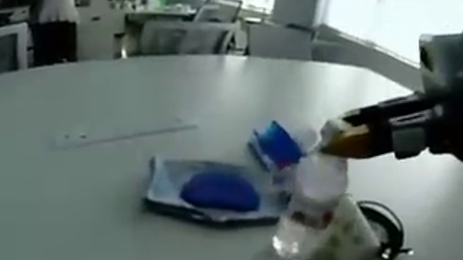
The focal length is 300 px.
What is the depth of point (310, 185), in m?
0.315
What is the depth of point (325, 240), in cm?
37.4
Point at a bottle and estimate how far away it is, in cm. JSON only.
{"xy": [320, 177], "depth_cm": 31.0}
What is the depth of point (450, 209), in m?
0.534
